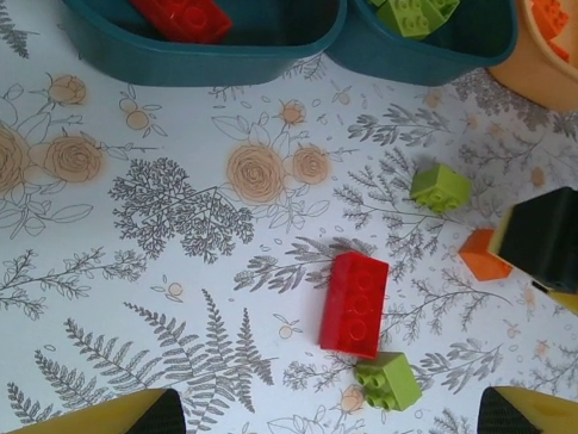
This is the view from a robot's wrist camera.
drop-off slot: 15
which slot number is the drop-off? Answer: the drop-off is slot 15.
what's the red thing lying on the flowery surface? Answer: a toy building brick
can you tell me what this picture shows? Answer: a few colorful toy bricks are scattered on a flower-patterned surface, with tubs holding more bricks along the top and parts of a gripper at the edges.
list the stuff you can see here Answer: red, green and orange toy bricks, teal tubs, a peach-orange container, a floral surface, black and yellow gripper parts
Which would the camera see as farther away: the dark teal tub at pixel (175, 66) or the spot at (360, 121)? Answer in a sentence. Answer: Checking the dark teal tub at pixel (175, 66) against the spot at (360, 121), the farther from the camera turns out to be the spot at (360, 121).
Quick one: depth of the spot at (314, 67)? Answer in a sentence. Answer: The spot at (314, 67) lies at roughly 34.8 centimetres from the camera.
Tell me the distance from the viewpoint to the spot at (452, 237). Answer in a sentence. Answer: The range from the camera to the spot at (452, 237) is 36.9 centimetres.
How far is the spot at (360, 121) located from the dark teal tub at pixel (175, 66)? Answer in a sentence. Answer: A string stretched from the spot at (360, 121) to the dark teal tub at pixel (175, 66) would measure 15.3 centimetres.
